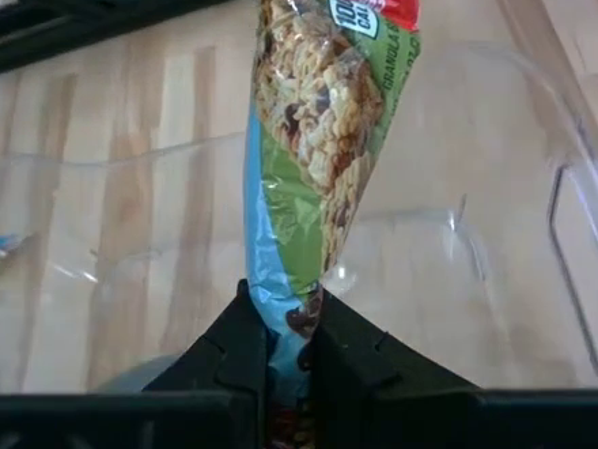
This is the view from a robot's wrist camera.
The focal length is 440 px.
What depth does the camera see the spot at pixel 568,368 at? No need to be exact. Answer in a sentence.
The spot at pixel 568,368 has a depth from the camera of 21 cm.
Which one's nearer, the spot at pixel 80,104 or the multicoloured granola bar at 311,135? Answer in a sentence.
Between the multicoloured granola bar at 311,135 and the spot at pixel 80,104, the nearer to the camera turns out to be the multicoloured granola bar at 311,135.
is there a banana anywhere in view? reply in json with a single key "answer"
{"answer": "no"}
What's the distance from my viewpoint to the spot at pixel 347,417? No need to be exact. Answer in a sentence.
The distance between the lens and the spot at pixel 347,417 is 7 cm.
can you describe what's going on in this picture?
a dark gripper is holding a granola bar in a shiny green, blue and red wrapper. behind it there's a clear plastic container on a striped light wood surface. part of a black object shows in the top left corner.
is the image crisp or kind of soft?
kind of soft and blurry
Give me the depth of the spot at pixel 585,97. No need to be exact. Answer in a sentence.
The estimated depth of the spot at pixel 585,97 from the camera is 26 cm.
